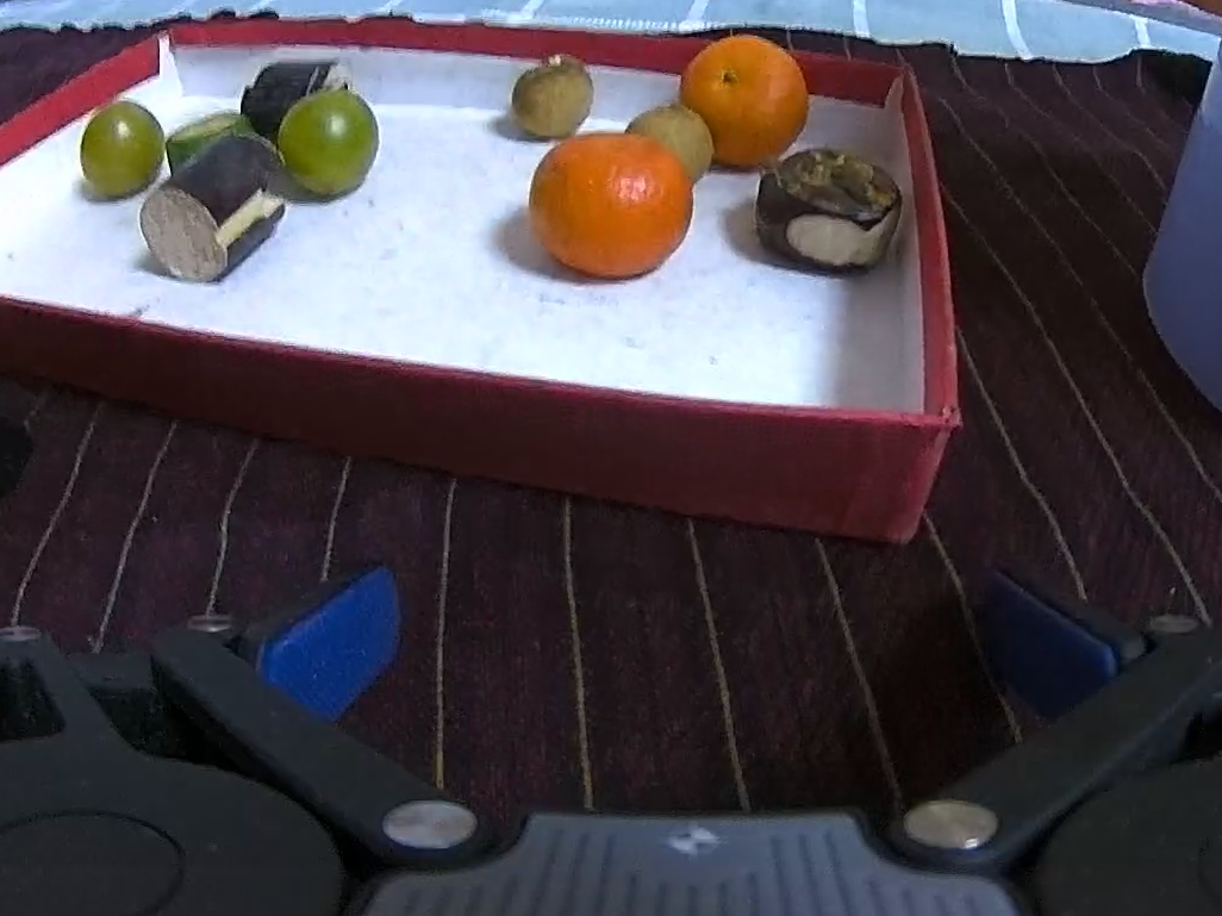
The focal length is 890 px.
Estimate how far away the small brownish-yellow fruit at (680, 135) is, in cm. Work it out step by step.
Physical size ≈ 2.4 cm
Edge pixels: (647, 111), (711, 159)
Apparent size = √((711 - 647)² + (159 - 111)²) = 80 px
Distance from the camera = focal length · physical size / apparent size = 890 · 2.4 / 80 = 26.7 cm
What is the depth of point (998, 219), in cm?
27.6
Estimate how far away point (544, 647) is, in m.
0.150
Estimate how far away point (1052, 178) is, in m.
0.304
